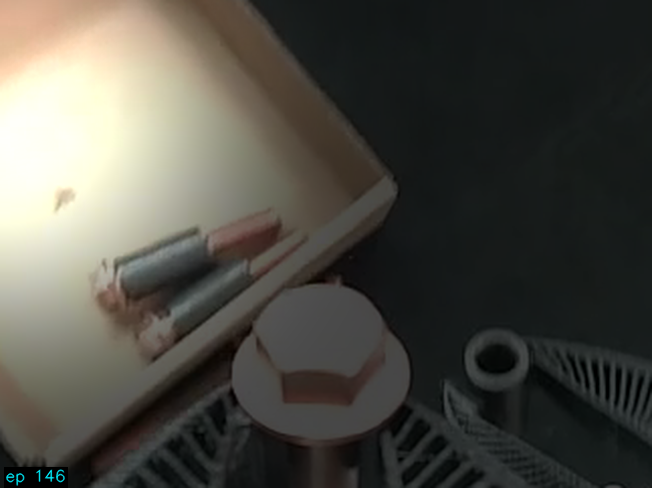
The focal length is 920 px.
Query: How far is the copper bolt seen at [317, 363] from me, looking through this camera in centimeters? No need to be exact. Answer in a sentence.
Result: From the viewpoint of this photo, the copper bolt seen at [317, 363] is 11 centimeters away.
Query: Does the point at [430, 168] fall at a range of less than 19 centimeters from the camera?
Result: no
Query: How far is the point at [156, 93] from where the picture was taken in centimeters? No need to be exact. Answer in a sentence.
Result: By my estimate, the point at [156, 93] is 37 centimeters from the camera.
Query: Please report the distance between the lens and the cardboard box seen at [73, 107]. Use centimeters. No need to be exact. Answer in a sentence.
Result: In camera coordinates, the cardboard box seen at [73, 107] has a depth of 37 centimeters.
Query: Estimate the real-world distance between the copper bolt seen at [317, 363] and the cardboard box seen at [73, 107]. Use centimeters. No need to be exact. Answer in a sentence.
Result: The copper bolt seen at [317, 363] and the cardboard box seen at [73, 107] are 28 centimeters apart.
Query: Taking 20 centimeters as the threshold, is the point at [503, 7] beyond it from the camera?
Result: yes
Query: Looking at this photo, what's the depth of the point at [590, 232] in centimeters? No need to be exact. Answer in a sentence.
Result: The point at [590, 232] lies at roughly 39 centimeters from the camera.
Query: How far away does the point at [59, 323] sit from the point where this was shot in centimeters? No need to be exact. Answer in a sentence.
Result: Seen from the camera, the point at [59, 323] lies at a depth of 34 centimeters.
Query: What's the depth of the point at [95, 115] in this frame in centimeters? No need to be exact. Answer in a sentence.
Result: From where the picture was taken, the point at [95, 115] is about 37 centimeters away.
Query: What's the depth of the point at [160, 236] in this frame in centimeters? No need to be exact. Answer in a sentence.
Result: The camera's distance to the point at [160, 236] comes out to 36 centimeters.
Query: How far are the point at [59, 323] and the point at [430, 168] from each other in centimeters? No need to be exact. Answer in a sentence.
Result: The 3D distance between the point at [59, 323] and the point at [430, 168] comes to 16 centimeters.
